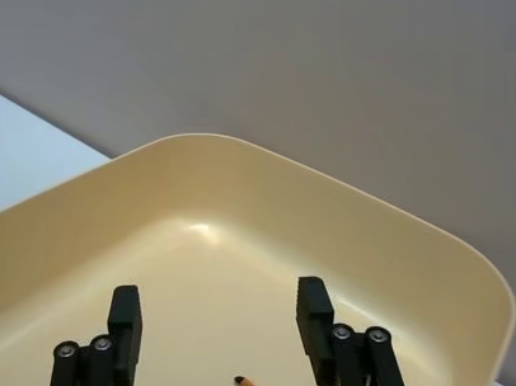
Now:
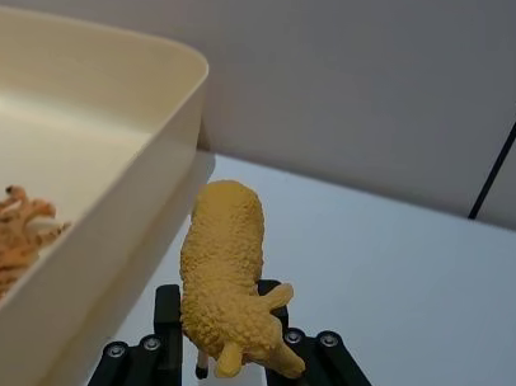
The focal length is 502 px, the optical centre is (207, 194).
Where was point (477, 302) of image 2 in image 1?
out of view
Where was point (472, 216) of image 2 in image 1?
out of view
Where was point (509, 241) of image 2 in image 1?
out of view
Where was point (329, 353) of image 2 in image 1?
on the gripper
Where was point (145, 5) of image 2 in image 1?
[431, 186]
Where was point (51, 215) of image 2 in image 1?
out of view
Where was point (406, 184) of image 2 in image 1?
out of view
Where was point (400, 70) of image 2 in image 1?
out of view
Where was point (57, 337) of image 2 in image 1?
out of view
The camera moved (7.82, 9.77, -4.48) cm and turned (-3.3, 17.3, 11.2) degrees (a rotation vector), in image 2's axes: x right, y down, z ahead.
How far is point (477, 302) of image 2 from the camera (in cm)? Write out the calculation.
Same point in image 1: out of view, so can't triangulate
Depth ≈ 29.2 cm
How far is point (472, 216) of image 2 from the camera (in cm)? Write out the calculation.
Same point in image 1: out of view, so can't triangulate
Depth ≈ 35.7 cm
